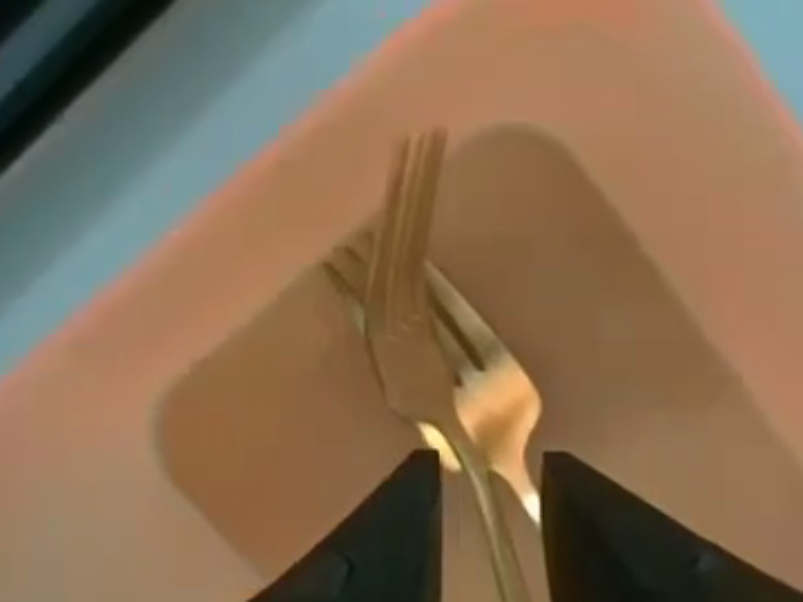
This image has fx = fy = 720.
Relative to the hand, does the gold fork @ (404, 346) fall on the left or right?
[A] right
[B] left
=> B
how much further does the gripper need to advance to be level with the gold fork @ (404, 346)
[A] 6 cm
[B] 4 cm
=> B
